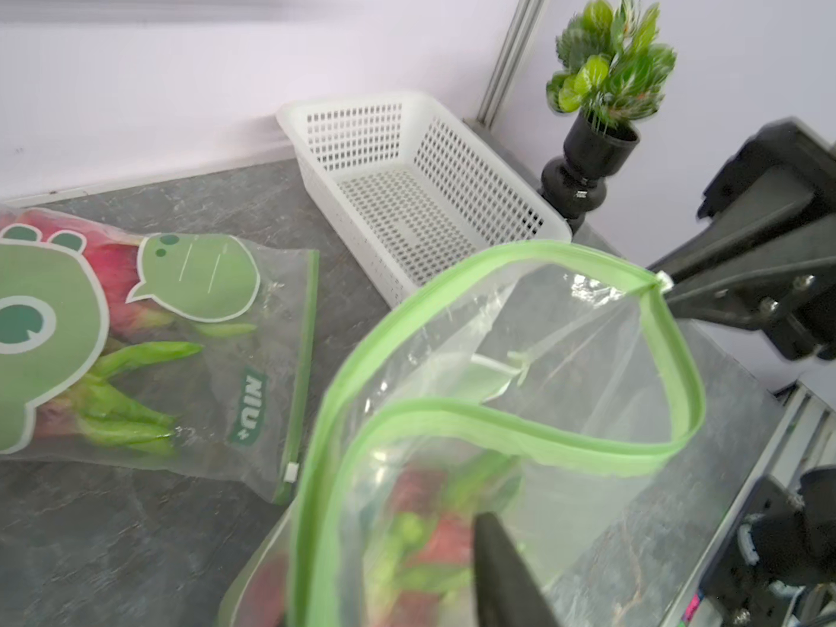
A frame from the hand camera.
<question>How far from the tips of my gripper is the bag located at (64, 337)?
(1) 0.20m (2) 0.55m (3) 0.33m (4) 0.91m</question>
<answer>(3)</answer>
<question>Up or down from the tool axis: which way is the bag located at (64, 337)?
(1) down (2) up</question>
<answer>(1)</answer>
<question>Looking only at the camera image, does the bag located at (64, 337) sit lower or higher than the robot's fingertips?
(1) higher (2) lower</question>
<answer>(1)</answer>
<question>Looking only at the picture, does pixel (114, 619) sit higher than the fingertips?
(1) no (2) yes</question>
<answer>(1)</answer>
